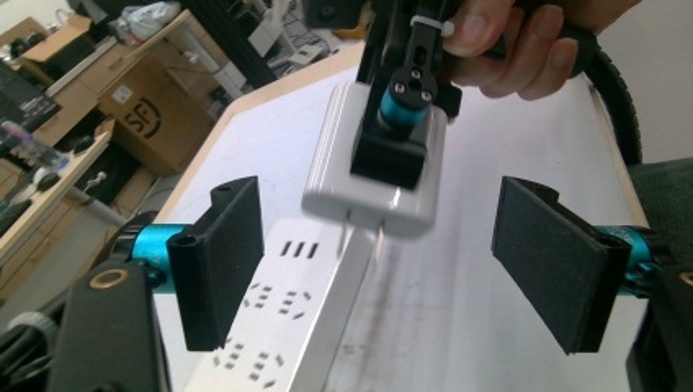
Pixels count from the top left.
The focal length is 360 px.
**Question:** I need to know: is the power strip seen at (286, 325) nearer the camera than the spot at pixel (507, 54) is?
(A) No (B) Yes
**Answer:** (A) No

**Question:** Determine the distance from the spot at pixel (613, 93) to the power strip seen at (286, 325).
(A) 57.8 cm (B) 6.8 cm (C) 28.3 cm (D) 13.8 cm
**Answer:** (C) 28.3 cm

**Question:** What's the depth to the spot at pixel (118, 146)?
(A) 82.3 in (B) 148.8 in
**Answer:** (A) 82.3 in

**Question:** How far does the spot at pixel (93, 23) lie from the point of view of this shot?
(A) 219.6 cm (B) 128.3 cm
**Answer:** (A) 219.6 cm

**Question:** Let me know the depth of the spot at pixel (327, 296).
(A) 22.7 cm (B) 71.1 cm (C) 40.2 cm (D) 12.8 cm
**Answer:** (A) 22.7 cm

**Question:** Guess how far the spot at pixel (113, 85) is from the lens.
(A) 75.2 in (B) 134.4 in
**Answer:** (A) 75.2 in

